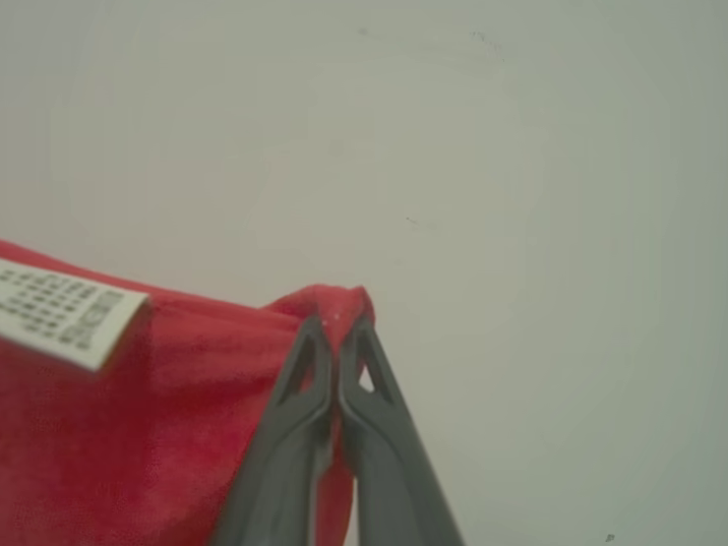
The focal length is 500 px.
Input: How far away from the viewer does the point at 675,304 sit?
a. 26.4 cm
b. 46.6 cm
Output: a
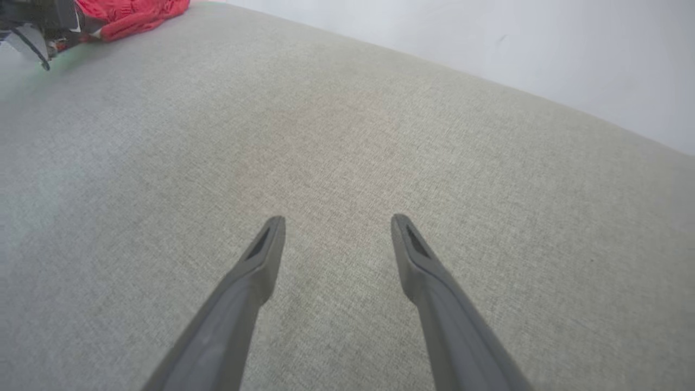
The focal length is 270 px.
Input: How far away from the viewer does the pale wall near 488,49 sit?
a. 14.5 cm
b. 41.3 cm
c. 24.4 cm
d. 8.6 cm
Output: b
